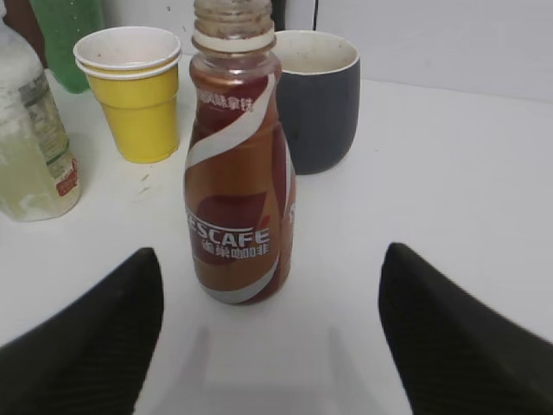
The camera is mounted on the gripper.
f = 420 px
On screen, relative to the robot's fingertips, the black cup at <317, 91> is higher.
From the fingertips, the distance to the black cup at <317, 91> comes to 18 centimeters.
